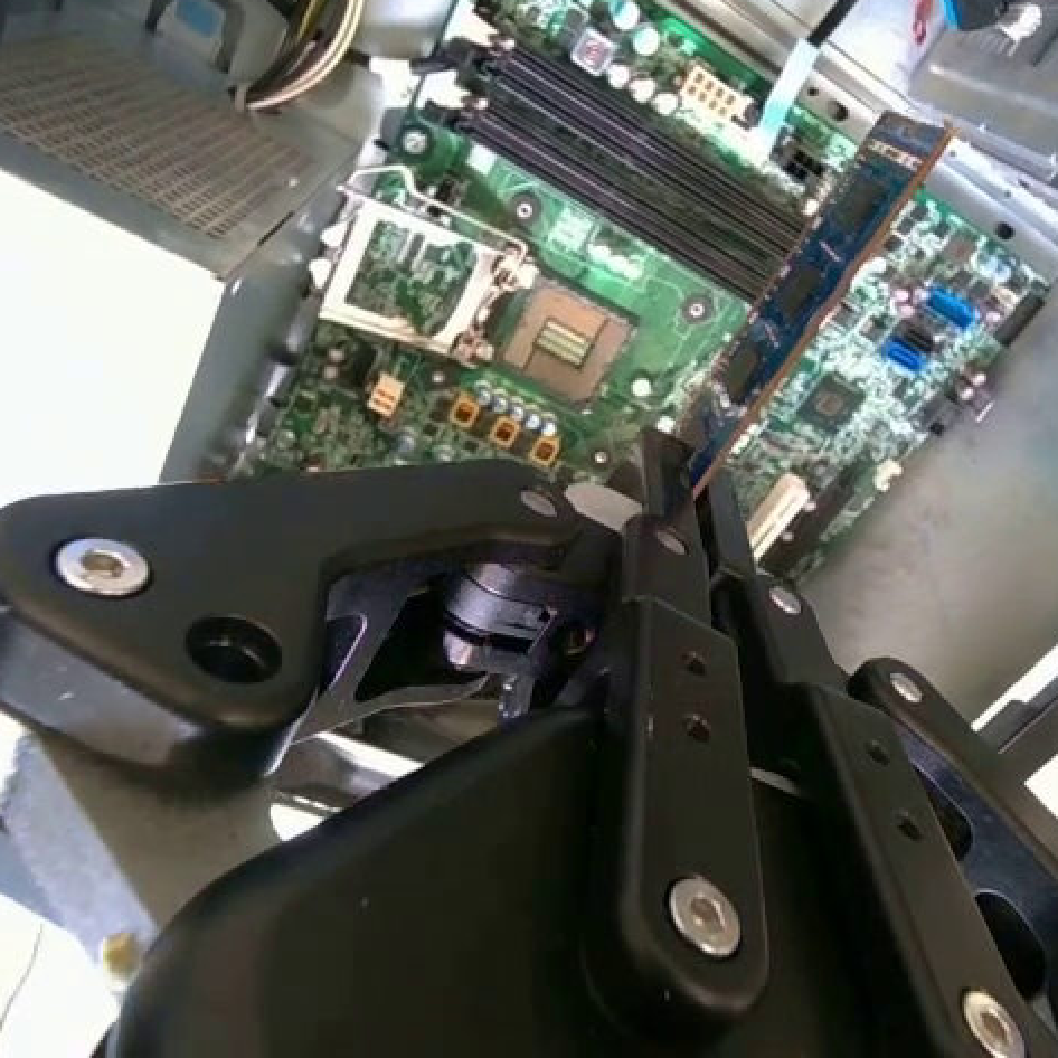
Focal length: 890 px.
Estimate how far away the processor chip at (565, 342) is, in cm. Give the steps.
Actual size ≈ 3.9 cm
Edge pixels: (520, 319), (609, 366)
Apparent size = √((609 − 520)² + (366 − 319)²) = 101 px
Distance from the camera = focal length × actual size ÷ apparent size = 890 × 3.9 ÷ 101 = 34.4 cm
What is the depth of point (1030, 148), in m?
0.23
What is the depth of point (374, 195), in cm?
29.9
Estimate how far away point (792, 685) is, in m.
0.10
